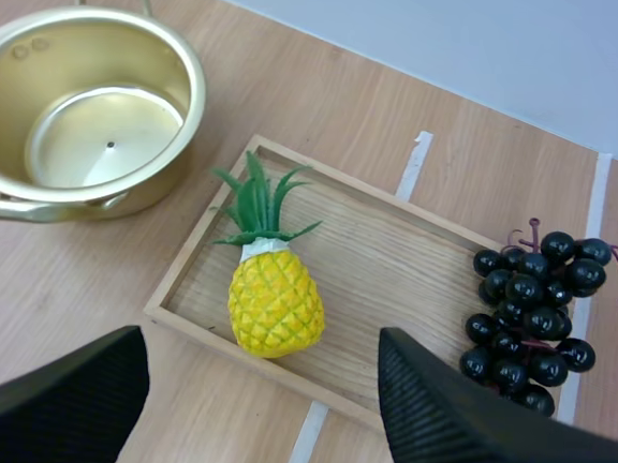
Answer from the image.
Operator: Am I right that pixel (135, 390) is closer to the camera than pixel (295, 63), or not? Yes or no?
Robot: yes
Operator: camera distance: pixel (245, 393) less than pixel (584, 111)? Yes or no?
Robot: yes
Operator: Let me know the depth of pixel (112, 160).
Robot: 337 mm
Operator: Please compute the straight-line distance between pixel (135, 390) and pixel (112, 160).
Robot: 273 mm
